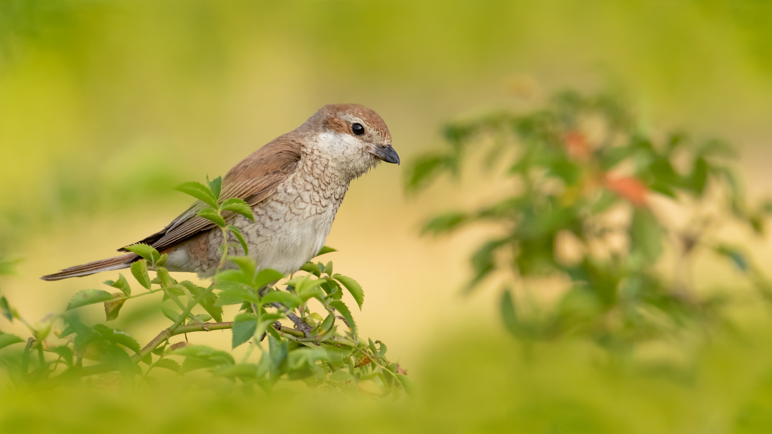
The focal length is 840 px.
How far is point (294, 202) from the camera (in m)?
0.36
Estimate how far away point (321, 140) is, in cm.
37.5
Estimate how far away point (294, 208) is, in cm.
36.1
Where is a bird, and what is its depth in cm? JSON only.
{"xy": [276, 196], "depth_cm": 36.0}
